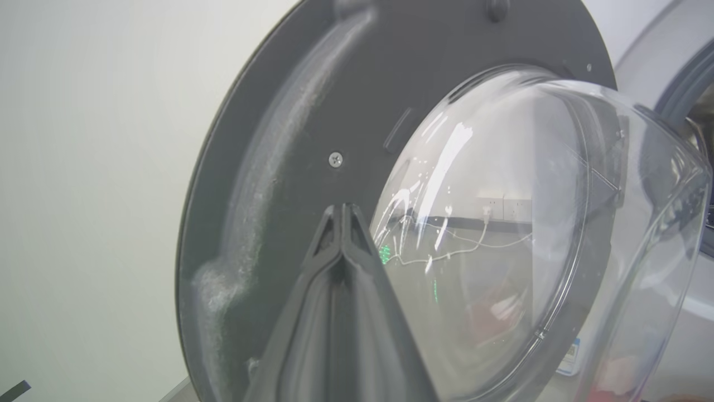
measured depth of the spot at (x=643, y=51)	29.0 cm
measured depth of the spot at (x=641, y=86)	30.8 cm
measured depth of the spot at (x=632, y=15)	28.0 cm
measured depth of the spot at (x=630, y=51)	29.5 cm
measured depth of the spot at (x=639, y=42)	28.7 cm
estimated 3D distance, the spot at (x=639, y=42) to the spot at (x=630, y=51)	1.1 cm
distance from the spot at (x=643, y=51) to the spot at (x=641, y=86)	4.1 cm
